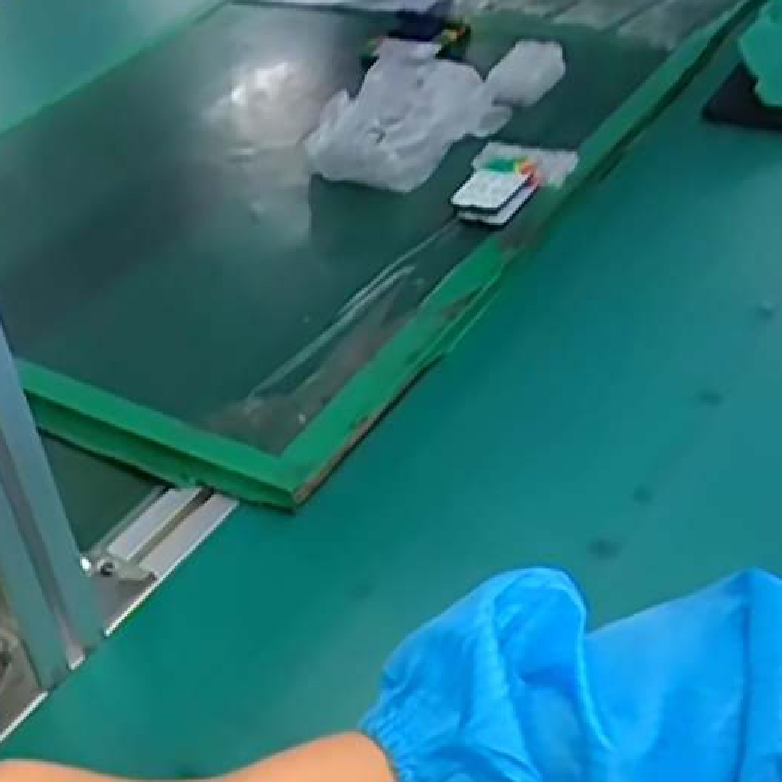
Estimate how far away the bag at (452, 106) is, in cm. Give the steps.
Edge pixels: (325, 179), (528, 41)
Physical size ≈ 18.7 cm
Size in the image = √((528 - 325)² + (179 - 41)²) = 245 px
Focal length ≈ 1070 px
Distance from the camera = focal length × physical size / size in the image = 1070 × 18.7 / 245 = 81.7 cm
